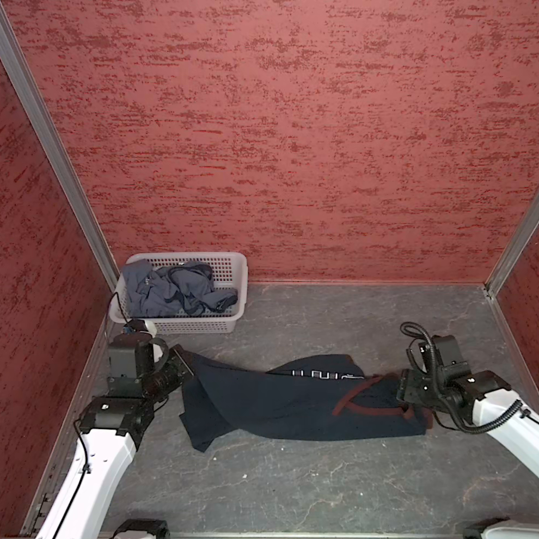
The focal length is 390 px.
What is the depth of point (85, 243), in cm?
110.6
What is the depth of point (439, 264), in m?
1.207
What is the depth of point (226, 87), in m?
0.828
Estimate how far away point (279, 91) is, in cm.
83.4
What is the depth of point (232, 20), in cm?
73.6
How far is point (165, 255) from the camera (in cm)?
117.9
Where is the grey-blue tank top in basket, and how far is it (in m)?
(150, 288), 1.108 m
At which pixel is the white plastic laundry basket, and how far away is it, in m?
(230, 270), 1.204 m
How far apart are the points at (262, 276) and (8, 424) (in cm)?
75.6
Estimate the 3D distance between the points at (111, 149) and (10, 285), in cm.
39.2
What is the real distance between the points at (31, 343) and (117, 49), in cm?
63.3
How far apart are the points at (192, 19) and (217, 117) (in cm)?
17.9
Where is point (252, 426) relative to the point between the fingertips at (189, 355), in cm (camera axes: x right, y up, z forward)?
11.9, -17.4, 11.1
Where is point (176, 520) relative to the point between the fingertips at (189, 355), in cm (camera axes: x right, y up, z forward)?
-2.6, -33.6, -0.3
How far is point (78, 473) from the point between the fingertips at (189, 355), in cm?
35.4
